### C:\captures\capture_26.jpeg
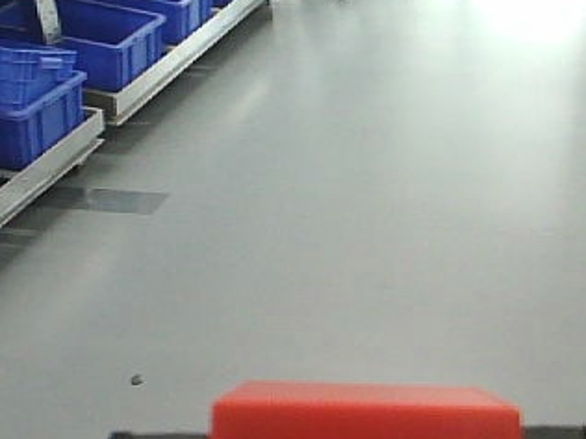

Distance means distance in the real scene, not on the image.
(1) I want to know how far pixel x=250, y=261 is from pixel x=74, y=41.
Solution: ~94 cm
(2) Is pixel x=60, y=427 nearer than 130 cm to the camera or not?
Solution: nope
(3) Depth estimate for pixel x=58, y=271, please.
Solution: ~230 cm
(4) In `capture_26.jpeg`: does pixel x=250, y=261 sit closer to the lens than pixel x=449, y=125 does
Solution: yep
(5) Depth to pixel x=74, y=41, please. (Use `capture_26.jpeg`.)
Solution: ~272 cm
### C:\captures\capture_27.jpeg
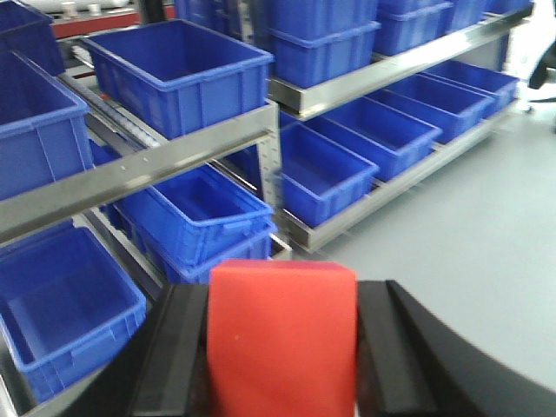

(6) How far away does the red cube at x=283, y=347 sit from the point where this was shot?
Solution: ~9 cm
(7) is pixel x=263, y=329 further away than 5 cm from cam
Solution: yep
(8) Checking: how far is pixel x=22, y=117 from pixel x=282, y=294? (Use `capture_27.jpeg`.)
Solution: ~147 cm
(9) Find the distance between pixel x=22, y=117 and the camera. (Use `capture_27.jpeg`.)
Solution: ~132 cm
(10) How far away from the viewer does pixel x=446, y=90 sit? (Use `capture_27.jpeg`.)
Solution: ~222 cm
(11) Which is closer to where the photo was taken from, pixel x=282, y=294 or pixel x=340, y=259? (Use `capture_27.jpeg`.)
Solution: pixel x=282, y=294
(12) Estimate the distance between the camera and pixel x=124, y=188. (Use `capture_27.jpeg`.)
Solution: ~103 cm
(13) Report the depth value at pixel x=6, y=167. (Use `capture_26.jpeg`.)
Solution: ~233 cm
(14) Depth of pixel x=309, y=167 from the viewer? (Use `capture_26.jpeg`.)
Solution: ~266 cm
